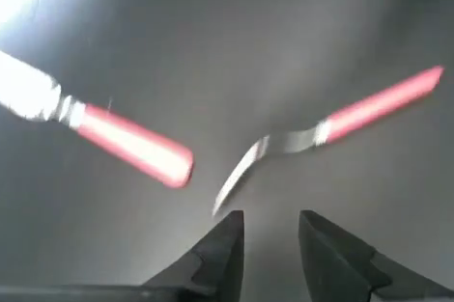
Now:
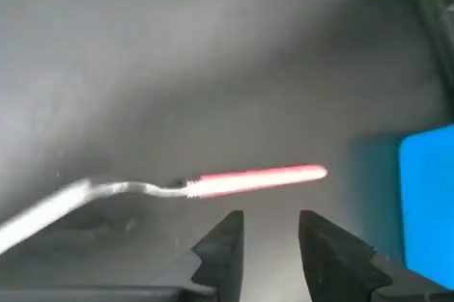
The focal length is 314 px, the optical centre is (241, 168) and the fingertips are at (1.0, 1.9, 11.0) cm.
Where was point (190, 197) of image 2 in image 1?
[318, 145]
